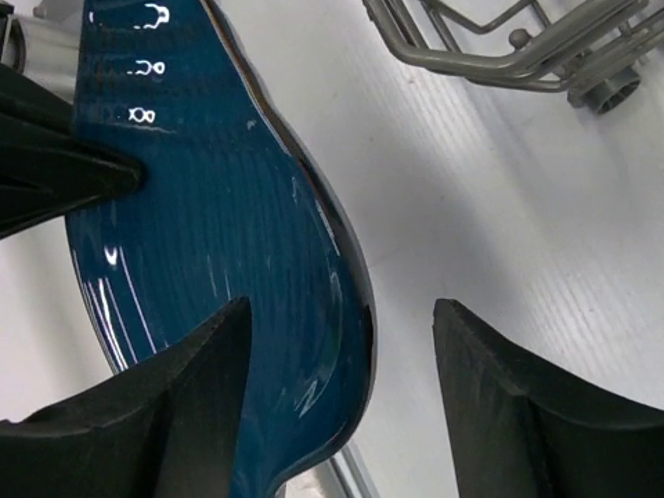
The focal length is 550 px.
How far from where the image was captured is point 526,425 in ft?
0.241

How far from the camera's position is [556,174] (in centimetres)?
29.1

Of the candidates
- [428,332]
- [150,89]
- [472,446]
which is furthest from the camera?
[428,332]

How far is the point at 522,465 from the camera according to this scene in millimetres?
76

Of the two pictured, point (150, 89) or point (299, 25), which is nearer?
point (150, 89)

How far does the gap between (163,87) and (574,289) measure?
0.232 meters

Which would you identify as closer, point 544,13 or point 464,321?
point 464,321

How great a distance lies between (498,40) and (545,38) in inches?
6.66

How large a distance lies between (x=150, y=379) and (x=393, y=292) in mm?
273

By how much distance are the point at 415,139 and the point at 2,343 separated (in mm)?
564

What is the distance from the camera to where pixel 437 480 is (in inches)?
13.89

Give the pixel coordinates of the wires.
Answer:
(479, 29)

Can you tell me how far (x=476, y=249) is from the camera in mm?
321

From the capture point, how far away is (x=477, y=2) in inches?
11.91

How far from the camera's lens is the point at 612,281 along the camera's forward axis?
28.2 centimetres

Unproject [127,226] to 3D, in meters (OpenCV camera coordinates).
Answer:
(-0.081, -0.009, 0.217)

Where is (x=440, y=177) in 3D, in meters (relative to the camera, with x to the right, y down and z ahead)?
(0.066, -0.043, 0.328)

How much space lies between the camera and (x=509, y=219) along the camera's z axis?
30.8 cm
